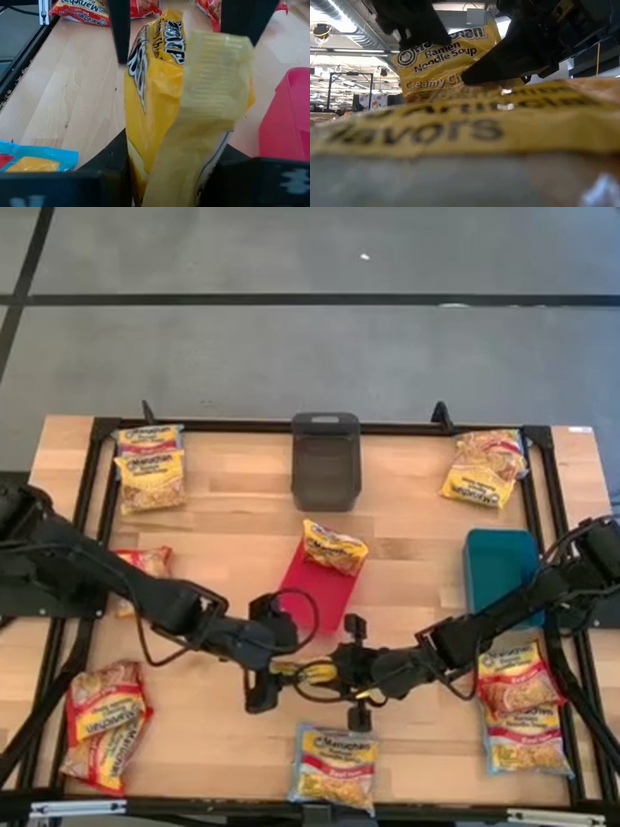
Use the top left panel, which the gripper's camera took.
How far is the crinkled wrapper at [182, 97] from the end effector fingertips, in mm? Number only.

61

